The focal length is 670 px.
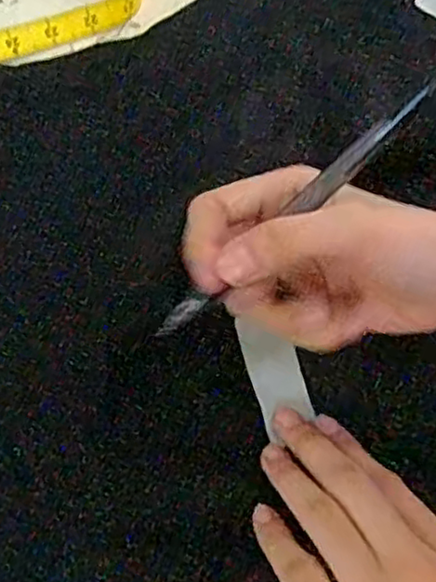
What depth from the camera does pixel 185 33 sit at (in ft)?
1.333

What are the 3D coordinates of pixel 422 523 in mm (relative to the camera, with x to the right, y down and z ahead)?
(73, 83, 259)

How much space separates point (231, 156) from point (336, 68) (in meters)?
0.082

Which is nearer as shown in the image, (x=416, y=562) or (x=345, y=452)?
(x=416, y=562)

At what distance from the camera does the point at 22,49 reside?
38.1 cm

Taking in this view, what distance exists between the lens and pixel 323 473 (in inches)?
10.85

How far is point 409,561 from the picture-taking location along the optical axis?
24.4cm

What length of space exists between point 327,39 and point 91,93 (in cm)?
14.9

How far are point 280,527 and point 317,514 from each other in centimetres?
1.5

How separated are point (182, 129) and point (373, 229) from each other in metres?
0.195

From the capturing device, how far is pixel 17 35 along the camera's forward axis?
1.245ft

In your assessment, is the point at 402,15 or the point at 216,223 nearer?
the point at 216,223

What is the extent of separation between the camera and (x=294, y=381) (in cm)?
32.2

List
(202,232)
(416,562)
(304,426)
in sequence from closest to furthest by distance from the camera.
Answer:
(416,562)
(202,232)
(304,426)

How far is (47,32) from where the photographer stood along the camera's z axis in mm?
387

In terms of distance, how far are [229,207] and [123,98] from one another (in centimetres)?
17.5

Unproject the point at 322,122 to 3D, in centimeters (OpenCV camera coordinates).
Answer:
(6.2, -10.2, 40.7)

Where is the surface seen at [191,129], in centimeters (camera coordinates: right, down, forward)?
(-1.8, -10.3, 42.2)

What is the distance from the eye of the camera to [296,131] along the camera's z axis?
0.414 m

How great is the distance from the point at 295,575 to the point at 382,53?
11.37 inches

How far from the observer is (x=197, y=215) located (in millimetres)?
277

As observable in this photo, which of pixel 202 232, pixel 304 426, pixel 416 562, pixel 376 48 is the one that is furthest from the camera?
pixel 376 48

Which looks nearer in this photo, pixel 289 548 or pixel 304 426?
pixel 289 548
